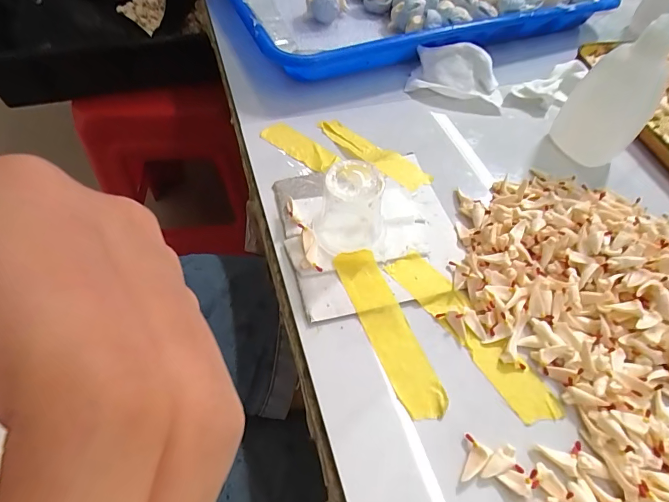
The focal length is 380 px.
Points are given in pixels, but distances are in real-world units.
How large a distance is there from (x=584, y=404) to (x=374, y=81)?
0.247m

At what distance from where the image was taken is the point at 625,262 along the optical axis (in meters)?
0.183

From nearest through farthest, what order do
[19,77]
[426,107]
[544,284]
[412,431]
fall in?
[412,431] < [544,284] < [426,107] < [19,77]

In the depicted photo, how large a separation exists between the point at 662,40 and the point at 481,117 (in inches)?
4.06

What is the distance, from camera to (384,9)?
334mm

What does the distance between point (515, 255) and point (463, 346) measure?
0.175 ft

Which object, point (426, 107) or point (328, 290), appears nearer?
point (328, 290)

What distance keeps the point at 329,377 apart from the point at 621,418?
115 mm

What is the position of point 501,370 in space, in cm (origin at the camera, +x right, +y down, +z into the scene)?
(7.3, 5.2, 16.6)

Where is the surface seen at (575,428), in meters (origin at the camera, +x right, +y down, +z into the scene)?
(0.098, 0.072, 0.154)

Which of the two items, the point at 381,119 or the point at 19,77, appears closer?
the point at 381,119

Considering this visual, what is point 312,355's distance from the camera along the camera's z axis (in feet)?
0.547

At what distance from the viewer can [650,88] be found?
0.208 metres

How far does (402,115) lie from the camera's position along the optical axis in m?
0.277

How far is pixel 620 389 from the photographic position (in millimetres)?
154

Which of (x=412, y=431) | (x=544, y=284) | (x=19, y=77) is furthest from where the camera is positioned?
(x=19, y=77)

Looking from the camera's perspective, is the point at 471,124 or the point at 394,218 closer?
the point at 394,218

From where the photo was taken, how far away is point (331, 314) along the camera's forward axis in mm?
175

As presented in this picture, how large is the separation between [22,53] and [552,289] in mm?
818

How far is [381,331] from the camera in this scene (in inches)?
6.84

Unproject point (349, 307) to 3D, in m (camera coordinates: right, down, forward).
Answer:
(0.007, 0.026, 0.177)

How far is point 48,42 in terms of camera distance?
2.039ft

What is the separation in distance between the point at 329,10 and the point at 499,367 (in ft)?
0.979
